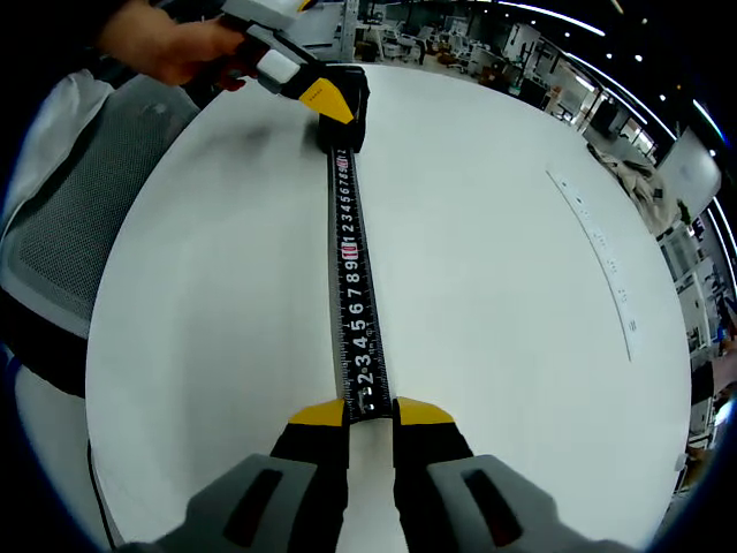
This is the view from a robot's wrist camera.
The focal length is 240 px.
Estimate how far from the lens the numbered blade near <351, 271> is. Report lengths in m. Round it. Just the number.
0.15
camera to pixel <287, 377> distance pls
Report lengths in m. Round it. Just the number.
0.13
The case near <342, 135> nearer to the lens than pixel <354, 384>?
No
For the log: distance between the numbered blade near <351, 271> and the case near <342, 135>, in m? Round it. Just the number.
0.14
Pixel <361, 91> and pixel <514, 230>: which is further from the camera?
pixel <514, 230>
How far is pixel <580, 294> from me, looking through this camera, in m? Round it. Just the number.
0.18
